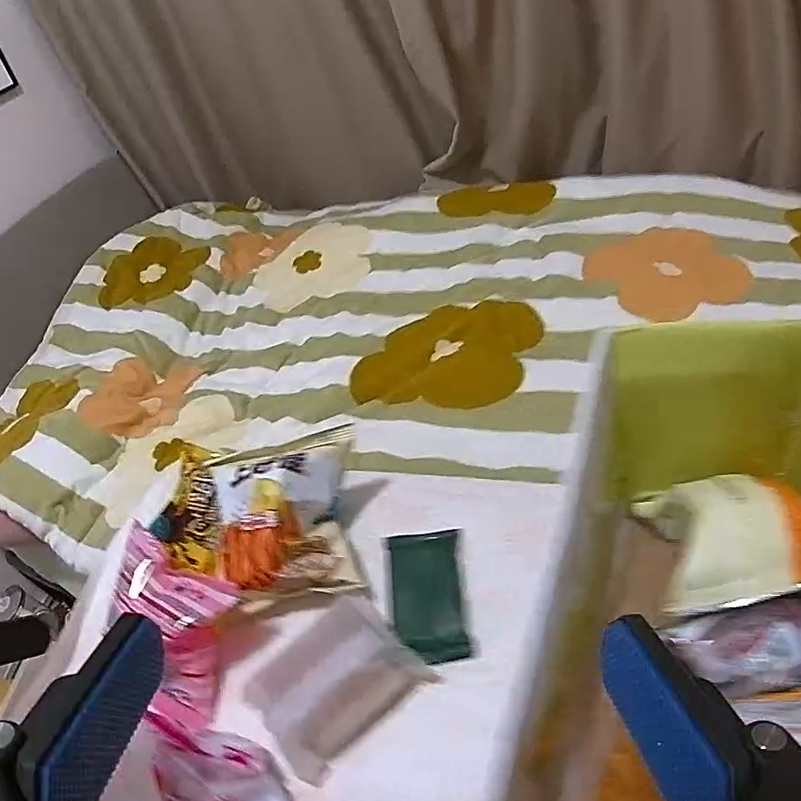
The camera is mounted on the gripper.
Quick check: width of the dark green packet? 4.6 centimetres
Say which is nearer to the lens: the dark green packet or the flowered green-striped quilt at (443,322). the dark green packet
